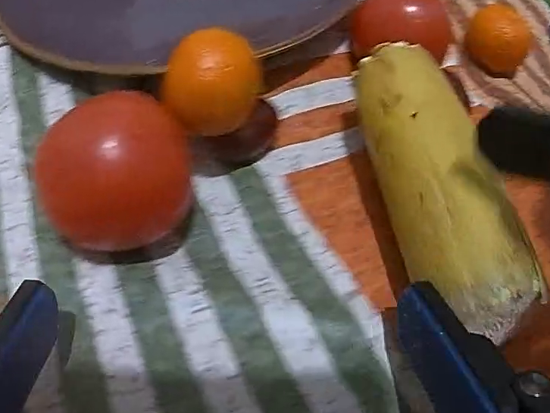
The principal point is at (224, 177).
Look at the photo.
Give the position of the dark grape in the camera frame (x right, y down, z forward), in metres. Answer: (0.008, -0.006, 0.163)
